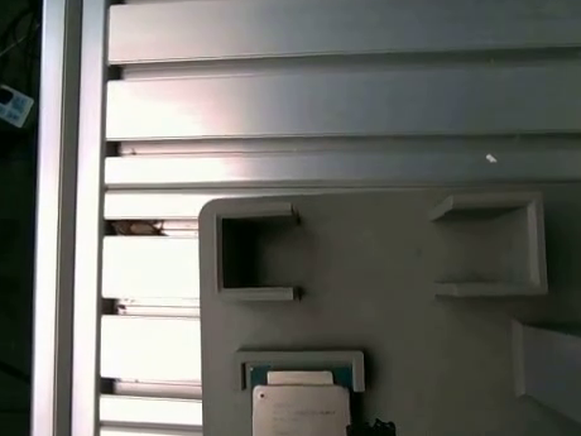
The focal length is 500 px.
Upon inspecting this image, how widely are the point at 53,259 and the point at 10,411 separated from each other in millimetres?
1040

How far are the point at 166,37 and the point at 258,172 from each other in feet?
0.28

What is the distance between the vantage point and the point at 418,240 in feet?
0.75

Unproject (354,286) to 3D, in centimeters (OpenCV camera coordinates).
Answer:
(2.9, 3.1, 22.9)

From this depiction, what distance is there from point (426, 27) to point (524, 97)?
2.19 inches

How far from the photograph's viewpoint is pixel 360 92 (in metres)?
0.24

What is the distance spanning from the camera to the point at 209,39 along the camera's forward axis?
25.4 cm

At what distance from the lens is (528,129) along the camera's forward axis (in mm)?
235

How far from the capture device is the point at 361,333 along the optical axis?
8.89 inches

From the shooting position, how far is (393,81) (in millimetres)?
244

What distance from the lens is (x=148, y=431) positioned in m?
0.24

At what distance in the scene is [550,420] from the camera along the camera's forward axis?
8.49 inches

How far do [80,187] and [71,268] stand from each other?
1.65 inches

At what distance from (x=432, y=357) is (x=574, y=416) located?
0.06 metres

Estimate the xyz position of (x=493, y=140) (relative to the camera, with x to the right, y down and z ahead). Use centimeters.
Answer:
(9.2, -3.5, 23.7)

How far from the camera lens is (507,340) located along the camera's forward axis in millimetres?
221

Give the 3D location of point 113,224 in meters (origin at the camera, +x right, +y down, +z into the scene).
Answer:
(-0.091, 0.003, 0.252)

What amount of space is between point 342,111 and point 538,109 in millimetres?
87
